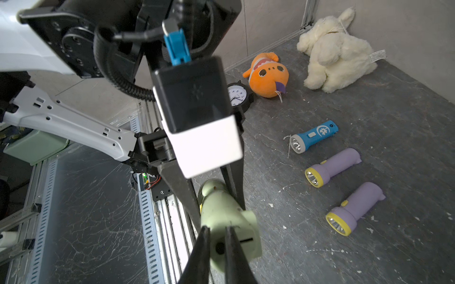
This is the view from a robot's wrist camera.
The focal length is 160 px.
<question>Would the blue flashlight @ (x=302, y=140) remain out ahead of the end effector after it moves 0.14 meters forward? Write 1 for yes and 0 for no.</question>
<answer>1</answer>
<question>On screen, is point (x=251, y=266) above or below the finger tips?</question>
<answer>Below</answer>
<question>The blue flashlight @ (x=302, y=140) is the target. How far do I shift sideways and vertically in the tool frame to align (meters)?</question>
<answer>Right 0.207 meters, down 0.087 meters</answer>
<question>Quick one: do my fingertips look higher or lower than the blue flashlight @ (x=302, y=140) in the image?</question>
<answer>Lower</answer>
